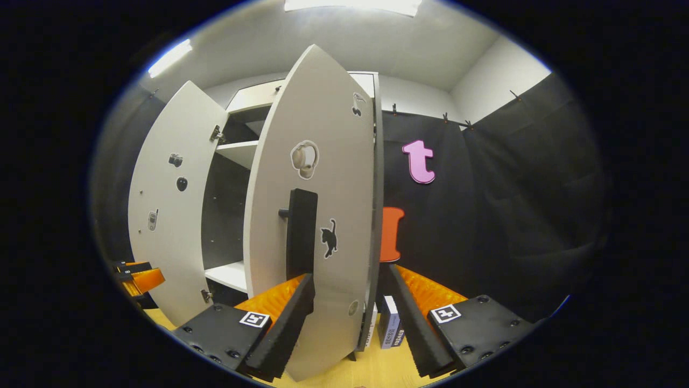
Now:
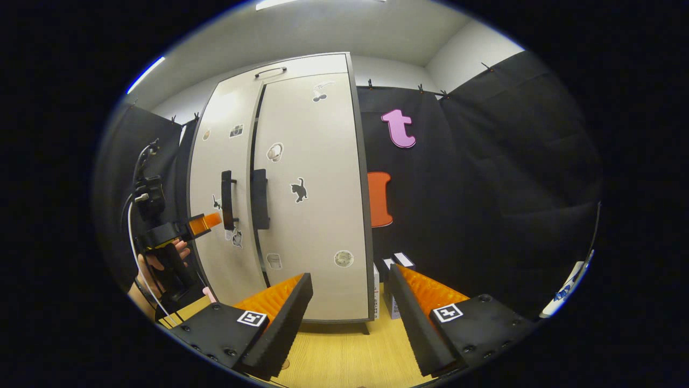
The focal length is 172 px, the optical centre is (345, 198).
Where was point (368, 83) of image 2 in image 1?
[392, 108]
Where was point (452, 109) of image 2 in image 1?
[475, 142]
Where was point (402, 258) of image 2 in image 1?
hidden
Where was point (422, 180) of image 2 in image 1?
[437, 219]
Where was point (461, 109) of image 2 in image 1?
[484, 142]
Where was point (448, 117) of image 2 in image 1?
[470, 151]
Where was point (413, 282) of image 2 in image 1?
on the gripper
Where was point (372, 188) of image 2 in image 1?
[385, 224]
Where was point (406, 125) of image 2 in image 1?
[426, 158]
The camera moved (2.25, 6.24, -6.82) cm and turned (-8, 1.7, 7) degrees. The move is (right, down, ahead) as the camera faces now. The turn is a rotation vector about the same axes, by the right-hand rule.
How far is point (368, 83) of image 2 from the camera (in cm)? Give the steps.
In image 1: (392, 108)
Lens distortion: too large to triangulate
Depth by eye ~ 93.6 cm
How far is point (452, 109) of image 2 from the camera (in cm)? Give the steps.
In image 1: (475, 142)
Lens distortion: too large to triangulate
Depth by eye ~ 77.4 cm
